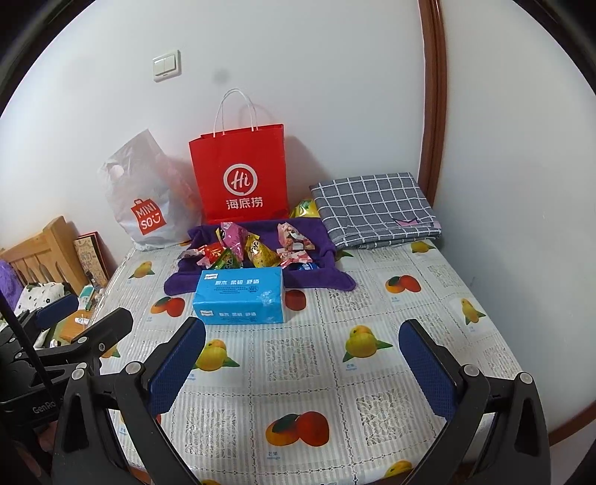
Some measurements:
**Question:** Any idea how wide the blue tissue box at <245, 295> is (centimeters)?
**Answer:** 9.8

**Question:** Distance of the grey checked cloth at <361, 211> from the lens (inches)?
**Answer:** 23.3

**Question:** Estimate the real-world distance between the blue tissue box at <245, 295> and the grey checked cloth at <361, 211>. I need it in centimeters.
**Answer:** 38.8

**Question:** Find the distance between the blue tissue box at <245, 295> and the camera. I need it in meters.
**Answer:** 0.353

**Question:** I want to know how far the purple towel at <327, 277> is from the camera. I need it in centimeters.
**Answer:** 43.1

